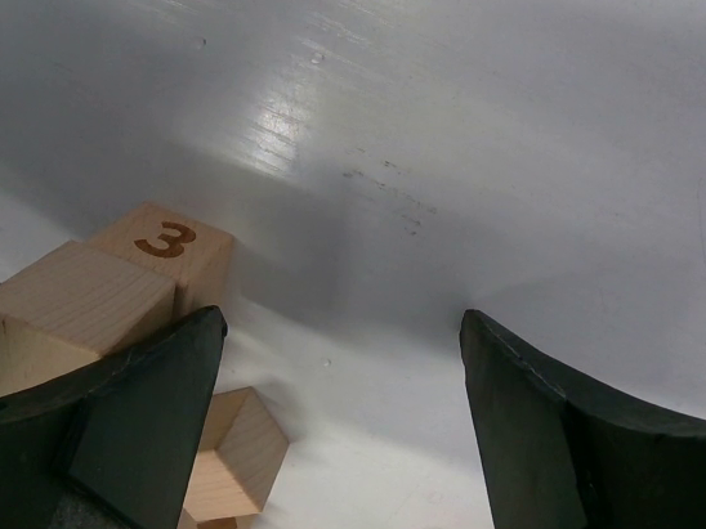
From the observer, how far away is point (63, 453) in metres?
0.07

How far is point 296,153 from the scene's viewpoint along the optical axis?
137 millimetres

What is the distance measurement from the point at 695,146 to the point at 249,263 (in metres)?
0.12

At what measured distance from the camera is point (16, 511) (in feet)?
0.21

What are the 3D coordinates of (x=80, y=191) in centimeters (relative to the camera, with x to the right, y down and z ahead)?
(-8.6, -2.3, 15.8)

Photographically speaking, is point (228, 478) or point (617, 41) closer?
point (617, 41)

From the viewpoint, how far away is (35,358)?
0.354 feet

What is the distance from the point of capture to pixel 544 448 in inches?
3.27

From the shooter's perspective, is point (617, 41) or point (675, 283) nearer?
point (617, 41)

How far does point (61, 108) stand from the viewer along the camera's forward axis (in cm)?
14.6

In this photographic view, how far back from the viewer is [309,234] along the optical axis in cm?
14.8

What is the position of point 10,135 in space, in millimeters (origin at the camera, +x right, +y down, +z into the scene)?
(-105, -40, 154)

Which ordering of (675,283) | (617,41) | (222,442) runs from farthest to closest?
(222,442), (675,283), (617,41)

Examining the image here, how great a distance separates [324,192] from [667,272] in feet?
0.31

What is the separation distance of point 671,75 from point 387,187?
70 mm

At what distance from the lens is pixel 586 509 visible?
0.07 metres

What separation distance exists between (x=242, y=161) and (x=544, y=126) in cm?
8.0

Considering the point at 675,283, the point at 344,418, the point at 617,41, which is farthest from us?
the point at 344,418

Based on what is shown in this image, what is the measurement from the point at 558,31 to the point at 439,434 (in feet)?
0.42

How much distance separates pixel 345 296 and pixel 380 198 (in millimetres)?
34

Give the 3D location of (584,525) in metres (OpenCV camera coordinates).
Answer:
(0.032, 0.036, 0.069)

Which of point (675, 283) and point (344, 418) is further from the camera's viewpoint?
point (344, 418)

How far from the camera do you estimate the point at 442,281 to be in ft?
0.48
